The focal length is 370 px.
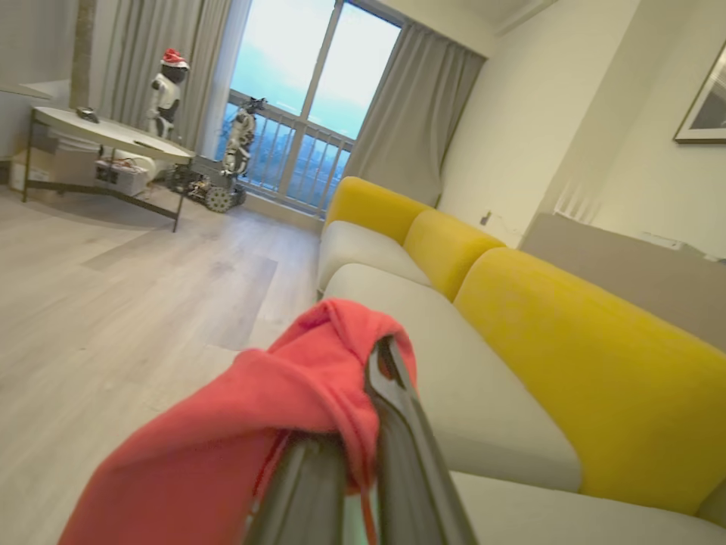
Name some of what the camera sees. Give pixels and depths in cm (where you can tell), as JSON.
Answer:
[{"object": "low table", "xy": [110, 137], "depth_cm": 181.4}, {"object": "red garment", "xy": [300, 401]}]

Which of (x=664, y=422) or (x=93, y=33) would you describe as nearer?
(x=664, y=422)

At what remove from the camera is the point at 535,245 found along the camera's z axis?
1.903 m

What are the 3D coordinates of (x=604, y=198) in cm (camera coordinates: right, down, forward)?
(127.9, -38.8, 200.5)

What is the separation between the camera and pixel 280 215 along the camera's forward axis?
3.784m

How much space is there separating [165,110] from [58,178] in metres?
1.295

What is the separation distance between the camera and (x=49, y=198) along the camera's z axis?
2.051 m

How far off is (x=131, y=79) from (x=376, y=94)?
2135mm

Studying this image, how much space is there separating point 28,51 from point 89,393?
8.032 feet

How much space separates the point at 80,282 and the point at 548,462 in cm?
162.7

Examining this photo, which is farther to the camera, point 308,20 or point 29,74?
point 308,20

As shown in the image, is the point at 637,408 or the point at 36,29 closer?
the point at 637,408

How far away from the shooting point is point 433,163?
3625 mm

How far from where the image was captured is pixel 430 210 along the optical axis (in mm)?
2850

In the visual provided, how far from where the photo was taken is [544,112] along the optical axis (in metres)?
2.343

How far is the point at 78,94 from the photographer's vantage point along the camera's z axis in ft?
7.993

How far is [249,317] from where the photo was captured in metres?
1.651

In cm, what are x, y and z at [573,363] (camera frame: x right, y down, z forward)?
(57.4, 25.0, 103.4)
